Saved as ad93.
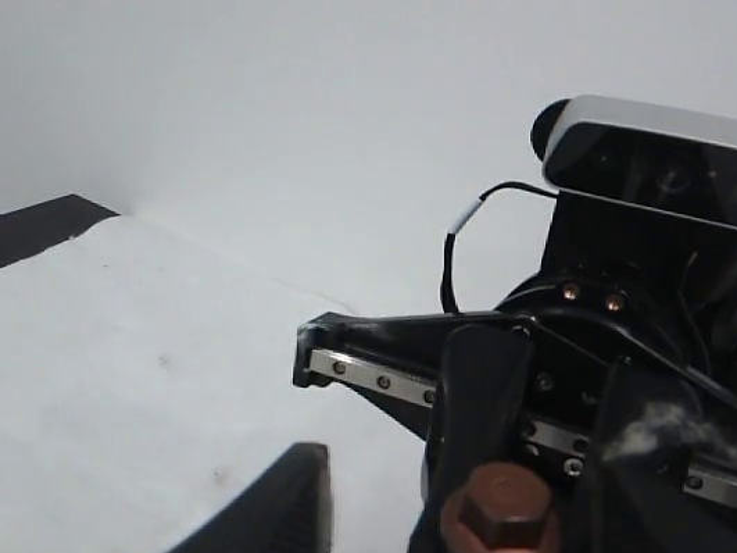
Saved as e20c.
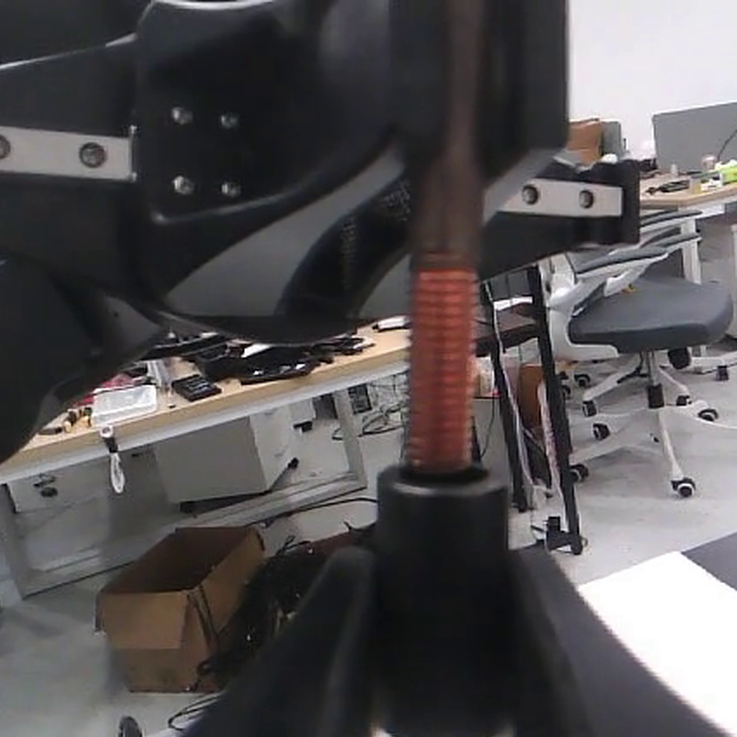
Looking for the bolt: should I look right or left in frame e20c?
left

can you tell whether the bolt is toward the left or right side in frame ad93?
right

